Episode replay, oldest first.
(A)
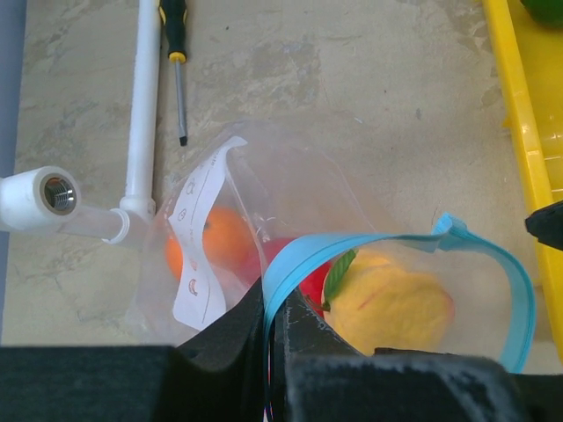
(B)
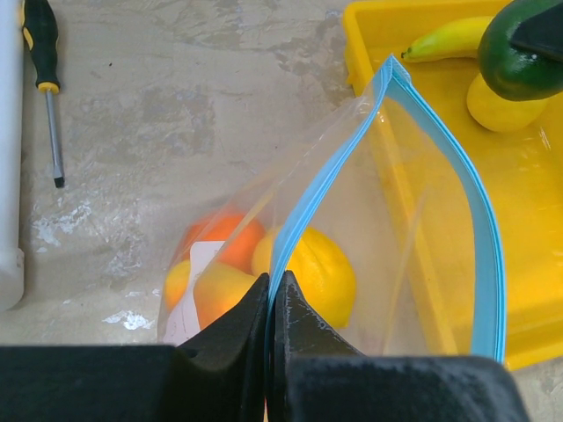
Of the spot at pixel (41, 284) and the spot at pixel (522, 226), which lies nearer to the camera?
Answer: the spot at pixel (41, 284)
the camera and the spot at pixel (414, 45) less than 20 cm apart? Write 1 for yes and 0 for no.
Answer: 0
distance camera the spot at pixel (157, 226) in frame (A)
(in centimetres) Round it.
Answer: 38 cm
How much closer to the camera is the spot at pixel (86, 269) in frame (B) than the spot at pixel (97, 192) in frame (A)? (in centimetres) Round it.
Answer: 8 cm
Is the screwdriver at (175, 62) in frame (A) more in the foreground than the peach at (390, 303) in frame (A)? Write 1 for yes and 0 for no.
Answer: 0
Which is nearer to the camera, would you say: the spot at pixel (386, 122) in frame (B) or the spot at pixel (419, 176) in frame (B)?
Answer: the spot at pixel (386, 122) in frame (B)
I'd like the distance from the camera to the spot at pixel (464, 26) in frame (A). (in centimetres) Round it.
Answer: 33 cm
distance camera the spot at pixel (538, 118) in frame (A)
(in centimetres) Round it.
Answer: 30 cm
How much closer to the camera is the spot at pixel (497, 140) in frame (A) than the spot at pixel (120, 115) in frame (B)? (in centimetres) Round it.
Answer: 8 cm
